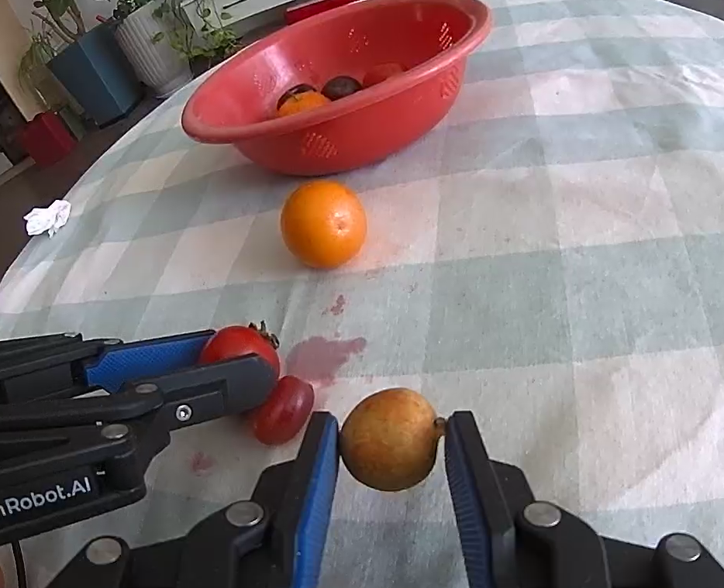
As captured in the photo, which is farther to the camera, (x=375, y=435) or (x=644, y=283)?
(x=644, y=283)

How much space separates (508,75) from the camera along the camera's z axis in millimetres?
283

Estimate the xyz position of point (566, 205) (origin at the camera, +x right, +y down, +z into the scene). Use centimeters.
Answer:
(9.0, -4.0, 19.4)

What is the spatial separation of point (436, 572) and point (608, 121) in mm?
233

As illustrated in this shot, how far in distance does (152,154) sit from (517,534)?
1.379 ft

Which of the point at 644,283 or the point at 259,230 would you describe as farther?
the point at 259,230

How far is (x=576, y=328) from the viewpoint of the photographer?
0.16 metres

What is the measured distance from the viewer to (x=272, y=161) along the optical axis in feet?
0.82

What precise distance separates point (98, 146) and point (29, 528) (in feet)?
8.55

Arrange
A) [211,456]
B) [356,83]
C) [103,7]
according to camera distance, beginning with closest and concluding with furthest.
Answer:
[211,456] → [356,83] → [103,7]

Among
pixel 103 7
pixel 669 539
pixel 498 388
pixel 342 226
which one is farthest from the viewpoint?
pixel 103 7

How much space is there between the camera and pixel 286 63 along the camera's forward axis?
0.33 m

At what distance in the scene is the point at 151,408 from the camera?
119mm

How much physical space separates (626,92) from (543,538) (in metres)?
0.27

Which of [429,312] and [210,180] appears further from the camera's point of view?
[210,180]

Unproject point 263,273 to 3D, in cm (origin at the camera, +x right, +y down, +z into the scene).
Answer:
(-4.9, -1.0, 23.3)

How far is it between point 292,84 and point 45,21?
2729mm

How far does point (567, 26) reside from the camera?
0.31 m

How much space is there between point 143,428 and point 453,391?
0.329ft

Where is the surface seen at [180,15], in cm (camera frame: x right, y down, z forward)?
(-87.0, -131.0, 184.0)

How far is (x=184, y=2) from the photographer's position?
1797 mm

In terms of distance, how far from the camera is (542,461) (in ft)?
0.43

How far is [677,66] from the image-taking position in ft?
0.79
